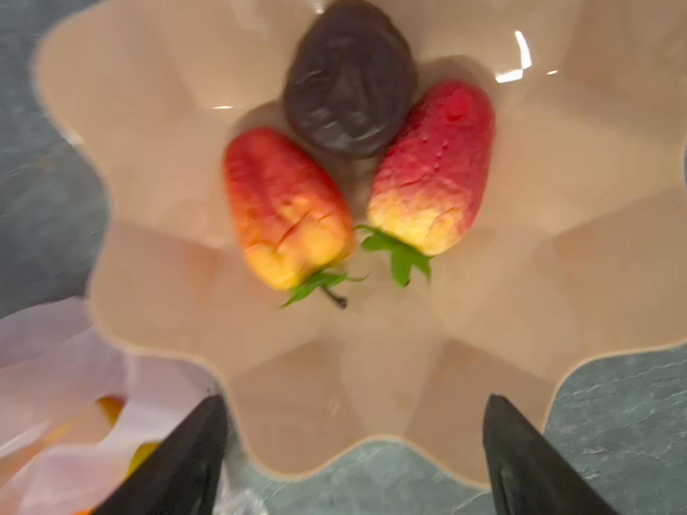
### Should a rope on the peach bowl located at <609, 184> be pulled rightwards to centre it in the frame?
No.

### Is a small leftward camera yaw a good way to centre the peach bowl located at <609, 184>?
No.

